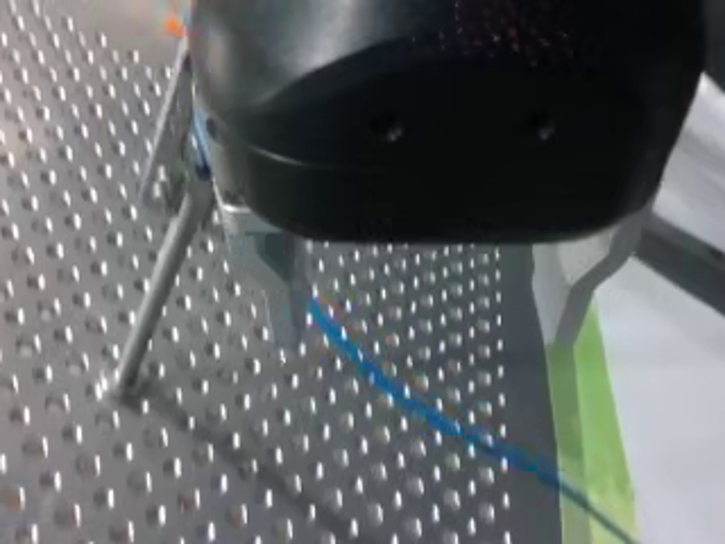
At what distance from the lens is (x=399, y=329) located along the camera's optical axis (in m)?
0.39

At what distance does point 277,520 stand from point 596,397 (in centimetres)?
23.1

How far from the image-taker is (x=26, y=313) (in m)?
0.29

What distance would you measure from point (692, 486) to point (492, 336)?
0.15m

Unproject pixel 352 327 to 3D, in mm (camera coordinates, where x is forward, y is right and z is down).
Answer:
(371, -6, 30)

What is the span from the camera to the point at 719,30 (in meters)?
0.95

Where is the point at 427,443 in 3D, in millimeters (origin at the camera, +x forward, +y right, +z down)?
(344, 33, 86)

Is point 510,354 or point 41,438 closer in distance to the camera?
point 41,438

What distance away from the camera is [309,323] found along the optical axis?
357mm

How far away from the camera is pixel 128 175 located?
364 millimetres

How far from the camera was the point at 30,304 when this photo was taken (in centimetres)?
29.6

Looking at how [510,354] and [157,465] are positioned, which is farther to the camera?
[510,354]

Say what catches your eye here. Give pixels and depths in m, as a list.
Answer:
- post (157, 302): 0.253 m

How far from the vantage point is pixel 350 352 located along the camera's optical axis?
358 millimetres

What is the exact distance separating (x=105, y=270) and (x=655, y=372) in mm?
360

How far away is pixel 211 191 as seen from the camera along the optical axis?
21.4 centimetres

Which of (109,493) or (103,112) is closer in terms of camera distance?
(109,493)

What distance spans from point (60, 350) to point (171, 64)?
219mm
